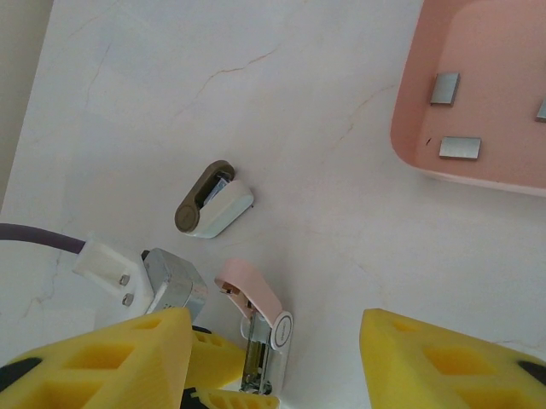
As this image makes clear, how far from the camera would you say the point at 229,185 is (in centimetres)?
25.7

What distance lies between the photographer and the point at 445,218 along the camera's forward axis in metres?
0.197

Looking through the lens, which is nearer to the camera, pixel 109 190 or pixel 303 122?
pixel 303 122

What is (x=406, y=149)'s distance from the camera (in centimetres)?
19.7

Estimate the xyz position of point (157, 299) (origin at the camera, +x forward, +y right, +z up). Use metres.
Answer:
(0.150, -0.051, -0.043)

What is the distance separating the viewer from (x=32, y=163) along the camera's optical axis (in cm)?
49.6

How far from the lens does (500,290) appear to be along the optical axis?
17.7cm

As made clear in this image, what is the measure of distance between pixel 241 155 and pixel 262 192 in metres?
0.041

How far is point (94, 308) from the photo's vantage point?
0.356 meters

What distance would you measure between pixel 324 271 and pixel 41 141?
482 mm

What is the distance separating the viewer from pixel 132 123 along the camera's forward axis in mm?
380

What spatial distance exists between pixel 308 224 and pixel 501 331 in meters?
0.128

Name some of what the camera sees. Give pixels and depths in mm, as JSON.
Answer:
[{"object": "pink tray", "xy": [408, 135], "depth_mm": 197}, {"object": "staples", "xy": [460, 147], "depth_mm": 194}, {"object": "brown-and-white stapler", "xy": [212, 204], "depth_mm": 260}]

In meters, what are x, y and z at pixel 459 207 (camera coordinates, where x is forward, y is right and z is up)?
(0.195, 0.110, -0.002)

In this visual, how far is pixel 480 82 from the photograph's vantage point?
0.654 feet

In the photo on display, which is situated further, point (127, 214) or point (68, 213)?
point (68, 213)

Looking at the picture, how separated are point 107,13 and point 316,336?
49.9cm

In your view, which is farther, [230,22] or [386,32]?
[230,22]
